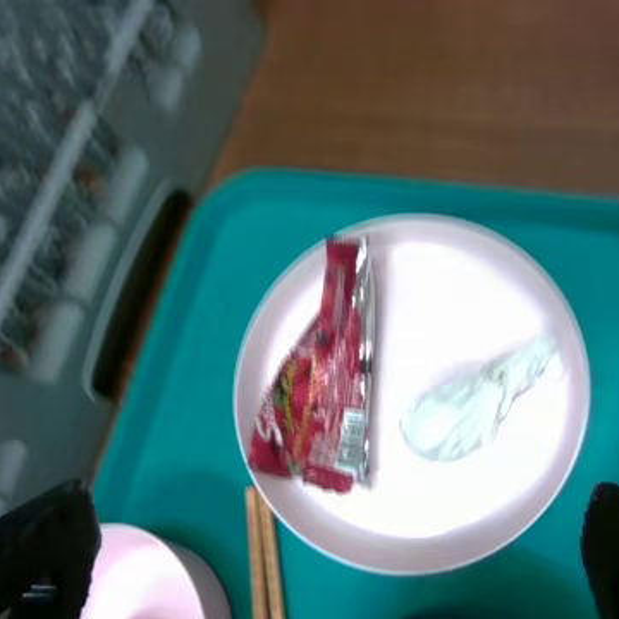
If the teal tray near column 611, row 251 were pushed to the left in the image, would it end up nearer the photo's centre?
Answer: Yes.
If this image were displayed mirrored, would the part of the teal tray near column 611, row 251 show up on the left or right half?
Answer: Left.
